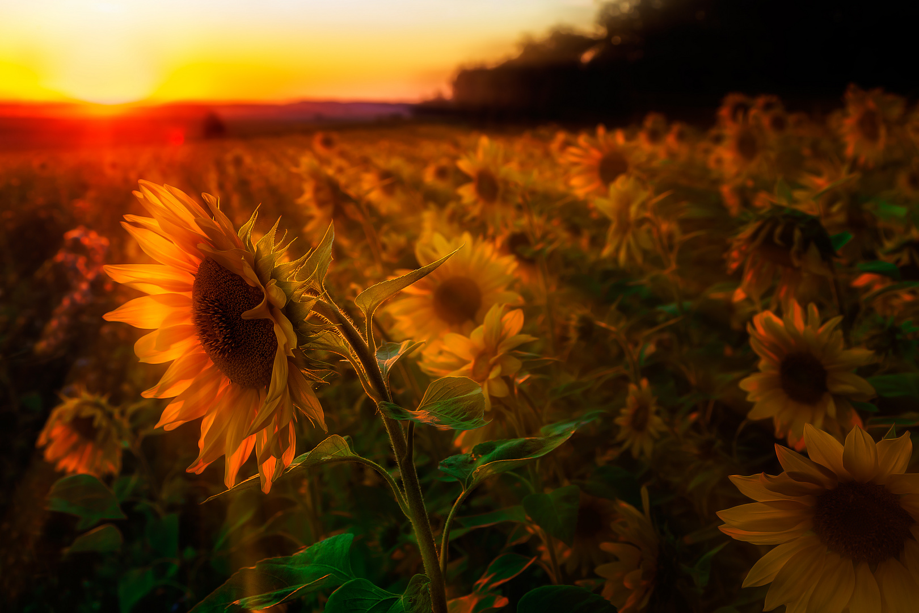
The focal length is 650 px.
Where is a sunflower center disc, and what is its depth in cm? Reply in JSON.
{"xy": [230, 326], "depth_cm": 40.9}
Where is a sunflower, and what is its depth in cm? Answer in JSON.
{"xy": [218, 330], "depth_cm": 41.2}
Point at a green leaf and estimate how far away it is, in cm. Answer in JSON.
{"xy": [510, 451], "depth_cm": 38.5}
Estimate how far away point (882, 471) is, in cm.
38.4
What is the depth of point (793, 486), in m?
0.398
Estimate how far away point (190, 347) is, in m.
0.454
